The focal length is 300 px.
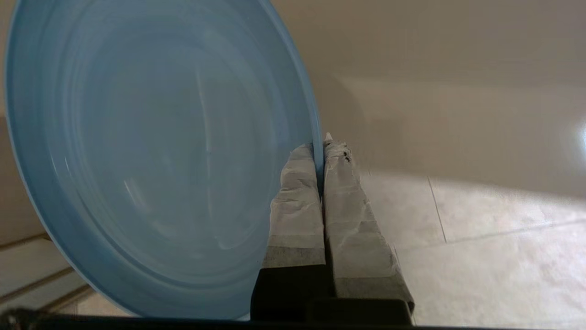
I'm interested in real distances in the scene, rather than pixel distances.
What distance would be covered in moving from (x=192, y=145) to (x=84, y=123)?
73mm

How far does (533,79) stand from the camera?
54.9cm

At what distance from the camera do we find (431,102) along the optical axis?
615mm

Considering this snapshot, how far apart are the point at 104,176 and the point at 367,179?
1010 mm

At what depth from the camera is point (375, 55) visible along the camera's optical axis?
2.046 feet

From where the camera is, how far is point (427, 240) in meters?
1.084

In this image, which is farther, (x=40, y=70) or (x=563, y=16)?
(x=563, y=16)

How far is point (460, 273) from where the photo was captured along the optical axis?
3.476 ft

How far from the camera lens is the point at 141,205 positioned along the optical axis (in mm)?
207

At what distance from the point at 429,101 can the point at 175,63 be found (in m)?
0.565

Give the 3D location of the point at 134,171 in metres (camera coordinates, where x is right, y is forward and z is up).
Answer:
(-0.112, 0.206, -0.004)

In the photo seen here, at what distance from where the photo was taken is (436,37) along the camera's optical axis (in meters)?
0.590

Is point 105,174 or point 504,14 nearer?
point 105,174

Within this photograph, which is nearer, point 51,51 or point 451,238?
point 51,51

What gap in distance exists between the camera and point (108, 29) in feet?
0.568

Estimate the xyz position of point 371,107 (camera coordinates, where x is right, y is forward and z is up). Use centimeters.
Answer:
(17.1, 65.0, 12.9)

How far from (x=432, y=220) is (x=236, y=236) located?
1.044 m

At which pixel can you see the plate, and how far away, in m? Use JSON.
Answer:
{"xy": [155, 156], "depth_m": 0.204}
